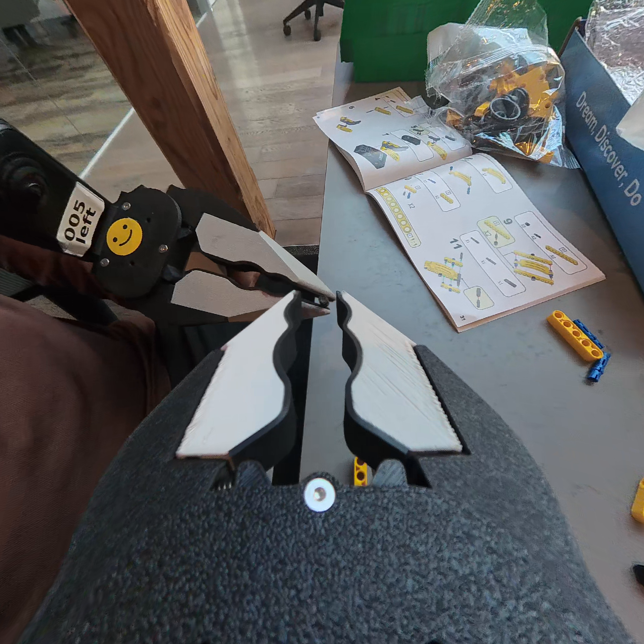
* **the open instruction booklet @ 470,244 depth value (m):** 0.242
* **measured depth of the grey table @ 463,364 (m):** 0.198
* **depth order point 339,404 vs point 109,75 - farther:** point 109,75
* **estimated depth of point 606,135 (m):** 0.237
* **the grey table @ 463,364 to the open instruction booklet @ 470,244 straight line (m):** 0.114
